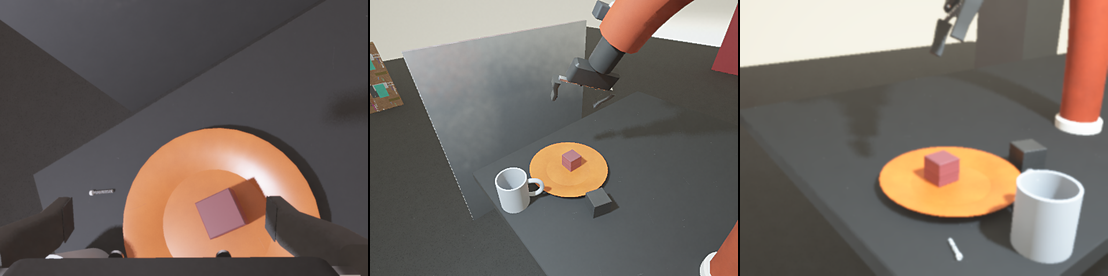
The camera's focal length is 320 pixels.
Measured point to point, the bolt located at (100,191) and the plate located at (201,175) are 12.8 centimetres apart.
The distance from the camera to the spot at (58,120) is 120.9 centimetres.
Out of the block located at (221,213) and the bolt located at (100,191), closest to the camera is the block.
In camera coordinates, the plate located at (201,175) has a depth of 35.7 centimetres.
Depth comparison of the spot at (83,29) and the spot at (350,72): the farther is the spot at (83,29).
